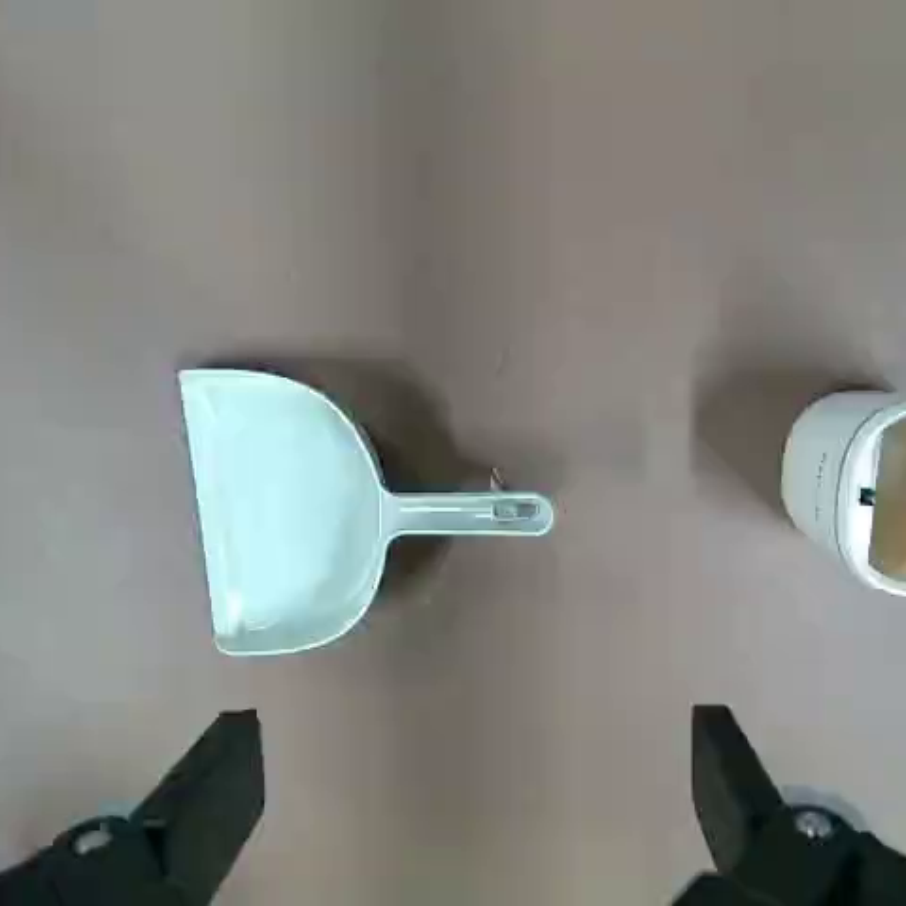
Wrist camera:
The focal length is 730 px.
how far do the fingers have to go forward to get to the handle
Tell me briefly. The remaining forward travel before the fingers are even with the handle is 39.1 cm.
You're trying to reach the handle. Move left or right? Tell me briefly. In this image, the handle sits on the gripper's left.
